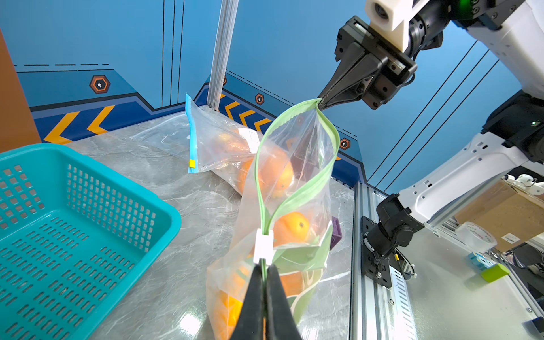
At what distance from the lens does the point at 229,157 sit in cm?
37.1

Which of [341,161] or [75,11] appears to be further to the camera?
[341,161]

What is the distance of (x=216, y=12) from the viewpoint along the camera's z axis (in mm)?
700

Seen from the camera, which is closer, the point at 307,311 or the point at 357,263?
the point at 307,311

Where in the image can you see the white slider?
[263, 245]

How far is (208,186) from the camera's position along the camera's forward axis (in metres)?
0.49

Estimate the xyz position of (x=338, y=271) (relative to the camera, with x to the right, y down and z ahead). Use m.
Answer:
(0.163, 0.223, 0.432)

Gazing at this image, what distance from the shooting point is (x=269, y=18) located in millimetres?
690

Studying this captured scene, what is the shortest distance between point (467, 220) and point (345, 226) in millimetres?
603

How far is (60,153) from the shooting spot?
0.30 m

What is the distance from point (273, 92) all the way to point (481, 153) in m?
0.63

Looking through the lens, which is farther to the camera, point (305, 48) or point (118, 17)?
point (305, 48)

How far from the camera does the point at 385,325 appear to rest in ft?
1.23

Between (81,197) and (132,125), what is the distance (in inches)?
12.66

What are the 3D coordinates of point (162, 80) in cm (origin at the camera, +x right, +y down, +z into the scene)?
(-34.3, -26.9, 63.3)

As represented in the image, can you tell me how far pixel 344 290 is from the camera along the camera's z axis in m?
0.40

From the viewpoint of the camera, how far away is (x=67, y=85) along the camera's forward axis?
1.383ft

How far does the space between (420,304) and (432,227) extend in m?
0.39
